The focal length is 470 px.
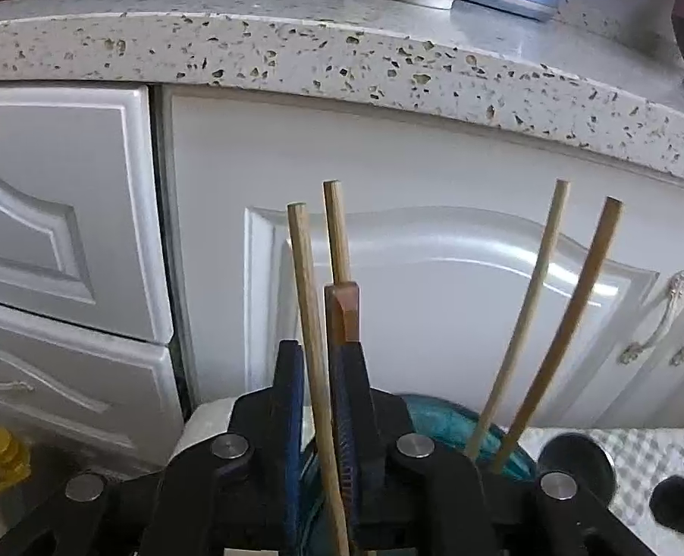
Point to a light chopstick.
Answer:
(307, 297)

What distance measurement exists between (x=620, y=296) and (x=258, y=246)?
291mm

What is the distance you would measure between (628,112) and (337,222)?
0.639ft

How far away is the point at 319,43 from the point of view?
21.3 cm

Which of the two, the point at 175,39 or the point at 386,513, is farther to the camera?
the point at 175,39

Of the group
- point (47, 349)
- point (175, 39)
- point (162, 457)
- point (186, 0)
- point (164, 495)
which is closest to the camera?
point (164, 495)

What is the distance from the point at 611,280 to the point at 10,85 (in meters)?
0.457

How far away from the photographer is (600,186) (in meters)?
0.268

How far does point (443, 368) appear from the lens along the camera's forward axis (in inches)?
15.42

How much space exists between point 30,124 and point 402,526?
304mm

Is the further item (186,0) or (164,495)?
(186,0)

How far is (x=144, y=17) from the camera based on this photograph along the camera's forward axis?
204mm

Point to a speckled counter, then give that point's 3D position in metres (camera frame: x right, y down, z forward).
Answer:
(245,39), at (-0.048, -0.121, 0.212)

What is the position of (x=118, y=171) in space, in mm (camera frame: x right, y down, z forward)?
(-138, -65, 262)

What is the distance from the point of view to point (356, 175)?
28.2 centimetres

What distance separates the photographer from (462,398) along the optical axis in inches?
16.39

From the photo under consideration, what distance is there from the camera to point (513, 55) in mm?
213

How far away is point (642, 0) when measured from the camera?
536 mm

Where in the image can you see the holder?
(519, 460)

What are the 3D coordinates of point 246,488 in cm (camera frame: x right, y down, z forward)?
(-1.6, 3.7, 7.5)
